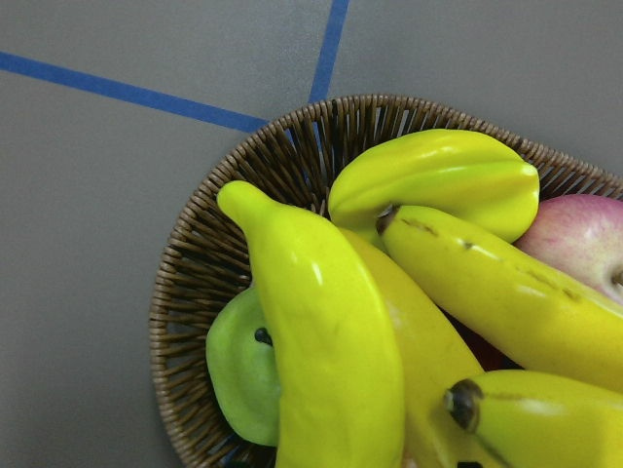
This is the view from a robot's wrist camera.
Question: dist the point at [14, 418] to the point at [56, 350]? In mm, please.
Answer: Best guess: 40 mm.

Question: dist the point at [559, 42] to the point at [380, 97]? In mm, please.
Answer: Best guess: 153 mm.

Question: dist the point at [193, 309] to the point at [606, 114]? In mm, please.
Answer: Best guess: 288 mm.

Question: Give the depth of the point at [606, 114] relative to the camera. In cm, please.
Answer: The depth is 29.5 cm.

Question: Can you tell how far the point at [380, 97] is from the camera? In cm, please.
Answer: 23.1 cm or so.

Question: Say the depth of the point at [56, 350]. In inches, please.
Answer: Approximately 9.4 in.

